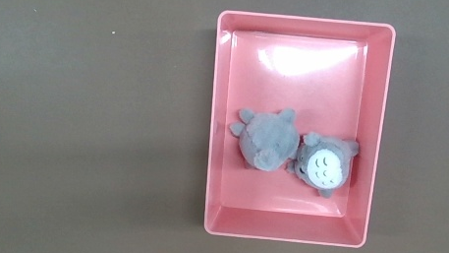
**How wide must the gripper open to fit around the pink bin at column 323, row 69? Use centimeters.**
24.6

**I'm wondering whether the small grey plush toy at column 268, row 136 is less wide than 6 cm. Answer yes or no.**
no

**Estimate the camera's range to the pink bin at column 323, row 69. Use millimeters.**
614

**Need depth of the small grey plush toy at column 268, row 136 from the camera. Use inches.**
22.5

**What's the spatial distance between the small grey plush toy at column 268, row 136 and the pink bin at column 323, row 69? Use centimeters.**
14.8

